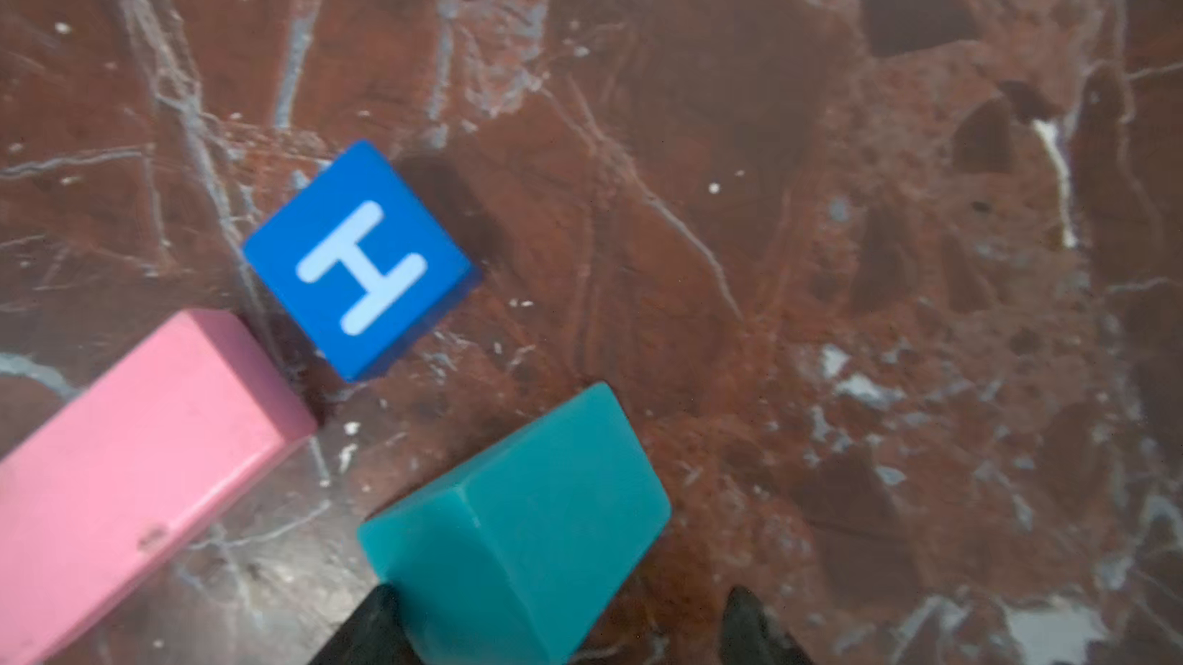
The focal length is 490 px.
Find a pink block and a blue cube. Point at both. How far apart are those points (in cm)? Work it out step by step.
Pink block: pixel (47, 540), depth ~ 8.5 cm
Blue cube: pixel (354, 256), depth ~ 8.7 cm
Gap across the image ~ 7.0 cm
Depth gap = 8.7 - 8.5 = 0.2 cm
Straight-line distance = sqrt(gap across the image**2 + depth gap**2) = sqrt(7.0**2 + 0.2**2) = 7.0 cm
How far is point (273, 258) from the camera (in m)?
0.087
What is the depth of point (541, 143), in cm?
10.3
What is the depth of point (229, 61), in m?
0.102
